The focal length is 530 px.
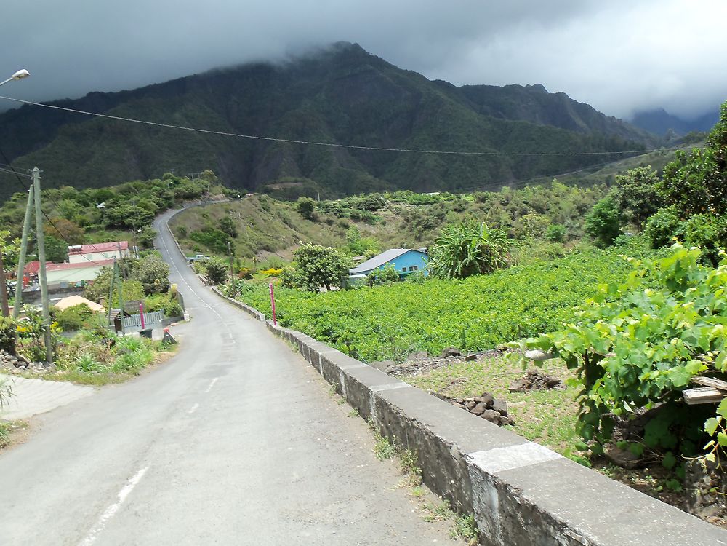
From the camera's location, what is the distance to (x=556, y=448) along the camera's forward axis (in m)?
4.42

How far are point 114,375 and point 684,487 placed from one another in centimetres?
1521

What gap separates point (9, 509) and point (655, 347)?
5.24m

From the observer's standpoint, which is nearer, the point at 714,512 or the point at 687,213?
the point at 714,512

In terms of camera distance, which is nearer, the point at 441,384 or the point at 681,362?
the point at 681,362

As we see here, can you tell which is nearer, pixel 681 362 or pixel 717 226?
pixel 681 362

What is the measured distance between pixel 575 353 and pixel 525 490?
145 cm

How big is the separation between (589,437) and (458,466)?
113 cm

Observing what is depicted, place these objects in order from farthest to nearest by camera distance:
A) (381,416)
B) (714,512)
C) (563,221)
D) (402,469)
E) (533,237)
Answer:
(563,221) > (533,237) > (381,416) > (402,469) > (714,512)

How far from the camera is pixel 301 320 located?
72.1ft

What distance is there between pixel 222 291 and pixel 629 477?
63.7 meters

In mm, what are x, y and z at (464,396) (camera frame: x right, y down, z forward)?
(1292, 1570, 6691)

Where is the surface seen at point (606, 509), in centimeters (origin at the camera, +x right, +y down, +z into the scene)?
(107, 104, 232)

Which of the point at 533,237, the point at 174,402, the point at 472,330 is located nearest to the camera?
the point at 174,402

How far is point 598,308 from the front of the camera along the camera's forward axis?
4.21 metres

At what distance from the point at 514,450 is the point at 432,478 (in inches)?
33.0

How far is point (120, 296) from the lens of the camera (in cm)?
3644

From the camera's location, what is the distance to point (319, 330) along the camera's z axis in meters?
16.4

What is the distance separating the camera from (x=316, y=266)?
46.4 m

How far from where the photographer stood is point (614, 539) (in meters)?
2.06

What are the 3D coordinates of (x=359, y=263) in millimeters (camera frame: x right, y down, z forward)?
(-563, -1382, 73938)

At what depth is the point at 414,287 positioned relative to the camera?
92.4 ft

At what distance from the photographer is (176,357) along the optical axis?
22016 millimetres
